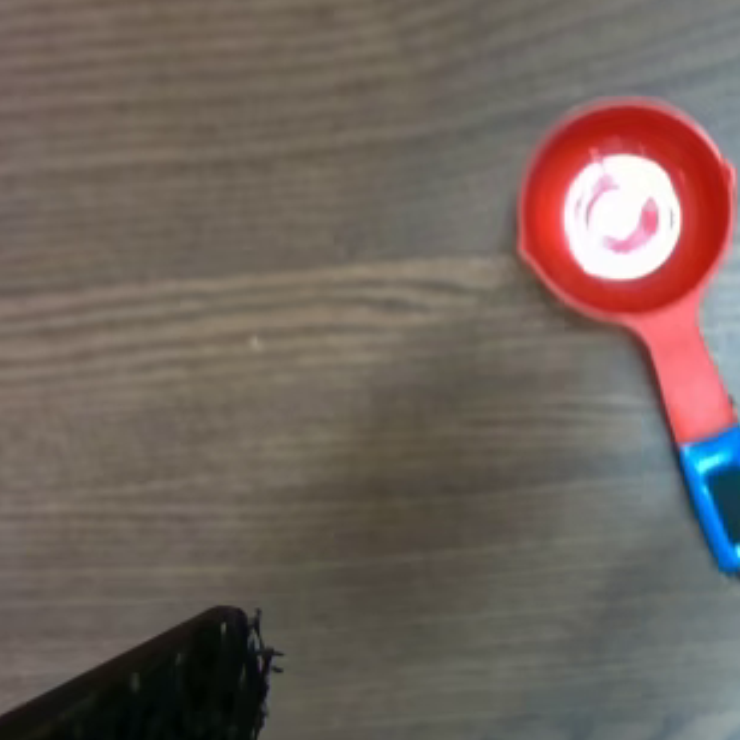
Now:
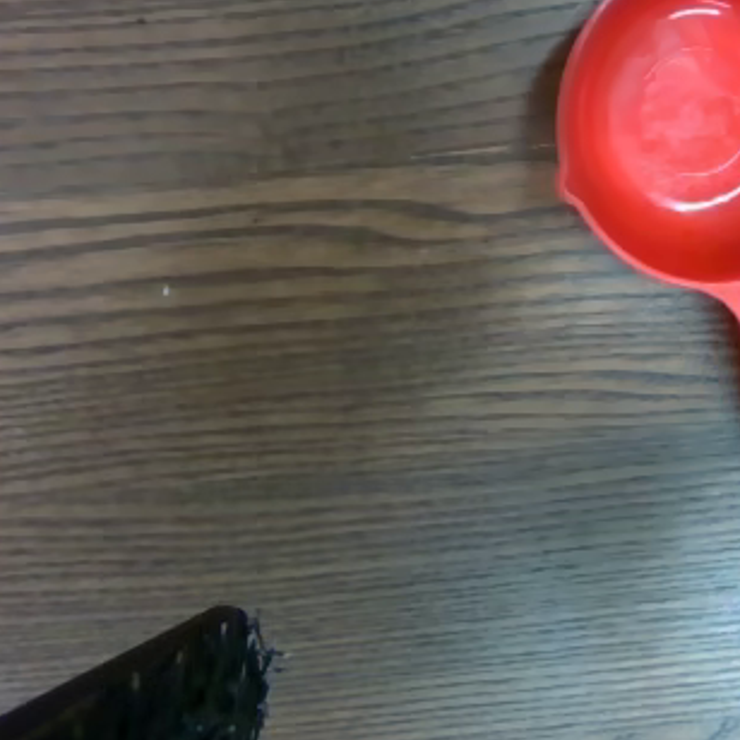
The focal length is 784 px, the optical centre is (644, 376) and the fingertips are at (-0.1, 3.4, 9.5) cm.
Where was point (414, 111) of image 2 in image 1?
[434, 223]
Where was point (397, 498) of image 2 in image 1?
[403, 503]
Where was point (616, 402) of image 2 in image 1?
[570, 428]
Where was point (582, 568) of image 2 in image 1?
[544, 567]
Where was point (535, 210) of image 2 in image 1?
[512, 286]
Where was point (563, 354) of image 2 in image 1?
[531, 390]
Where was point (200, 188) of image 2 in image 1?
[288, 272]
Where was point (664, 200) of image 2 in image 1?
[593, 263]
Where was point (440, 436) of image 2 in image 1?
[438, 453]
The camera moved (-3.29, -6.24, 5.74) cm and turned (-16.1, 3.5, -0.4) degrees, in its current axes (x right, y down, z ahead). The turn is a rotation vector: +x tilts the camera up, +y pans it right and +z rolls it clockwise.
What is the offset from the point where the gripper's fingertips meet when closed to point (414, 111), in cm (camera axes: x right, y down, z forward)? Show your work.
Same point in image 1: (434, 223)
Lens distortion: small
Without the rotation = (434, 223) rotated by (16.1, -3.5, 0.4) degrees = (358, -34)
Parallax in y = -34 - 111 = -145 px
Pixels from centre = -34 - 376 = -410 px
Depth = (focal length * move down - pixels from centre * move ahead) / parallax = (784 * (-6.24) - (-410) * 5.74) / (-145) = (-4892.16 - (-2353.4)) / (-145) = -2538.76 / (-145) = 17.5 cm
Right of the camera = (x - centre x) * depth / focal length = (414 - 644) * 17.5 / 784 = -5.1 cm
Down from the camera = (y - centre y) * depth / focal length = (111 - 376) * 17.5 / 784 = -5.9 cm
From the fingertips = (right, down, depth) - fingertips = (-5.1, -5.9, 17.5) - (-0.1, 3.4, 9.5) = (-5.0, -9.3, 8.0) cm
Between the fingers? no
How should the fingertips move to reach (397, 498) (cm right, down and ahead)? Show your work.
Same point in image 1: (403, 503)
Lens distortion: small
Without the rotation = (403, 503) rotated by (16.1, -3.5, 0.4) degrees = (351, 280)
Parallax in y = 280 - 498 = -218 px
Pixels from centre = 280 - 376 = -96 px
Depth = (focal length * move down - pixels from centre * move ahead) / parallax = (784 * (-6.24) - (-96) * 5.74) / (-218) = (-4892.16 - (-551.04)) / (-218) = -4341.12 / (-218) = 19.9 cm
Right of the camera = (x - centre x) * depth / focal length = (397 - 644) * 19.9 / 784 = -6.3 cm
Down from the camera = (y - centre y) * depth / focal length = (498 - 376) * 19.9 / 784 = 3.1 cm
From the fingertips = (right, down, depth) - fingertips = (-6.3, 3.1, 19.9) - (-0.1, 3.4, 9.5) = (-6.2, -0.3, 10.4) cm
Between the fingers? no
